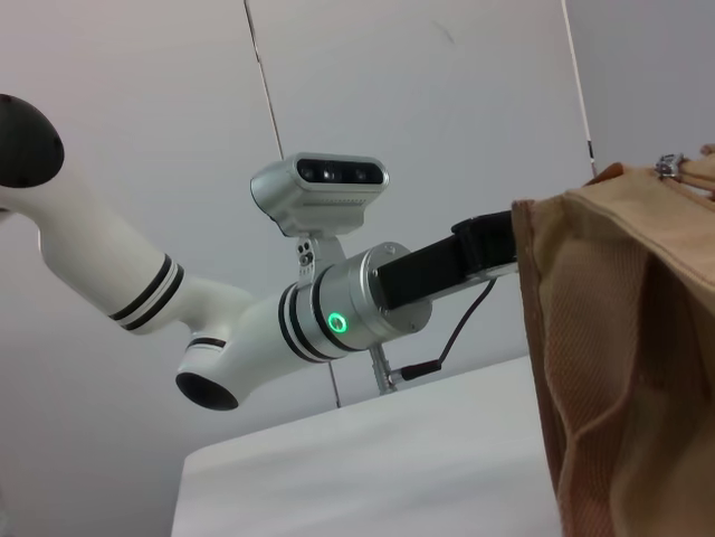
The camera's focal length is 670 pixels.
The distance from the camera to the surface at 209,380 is 51.5cm.
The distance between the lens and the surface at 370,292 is 41.8cm.
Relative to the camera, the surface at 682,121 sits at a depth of 75.3cm.
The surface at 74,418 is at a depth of 79.4cm.
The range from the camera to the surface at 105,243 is 48.1cm.
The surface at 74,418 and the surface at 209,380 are 36.6cm apart.
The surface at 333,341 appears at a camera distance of 44.7cm.
